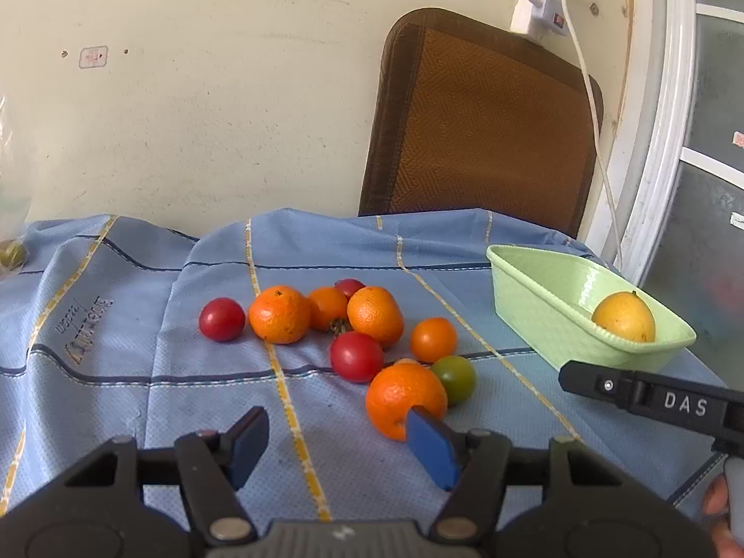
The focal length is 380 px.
Find the true width of the red tomato @ x=357, y=358. In centimeters, please. Number only.
Answer:
2.9
Pick the nearer of the pale green basket @ x=545, y=293 and the green tomato @ x=457, y=374.
Answer:
green tomato
If I'm looking through this camera, how far away is the wrinkled blue cloth @ x=83, y=349, in centimeters? Number only.
Answer:
19.3
What's the depth of the red tomato @ x=357, y=358 in this frame, in centimeters? Number only.
Answer:
20.2
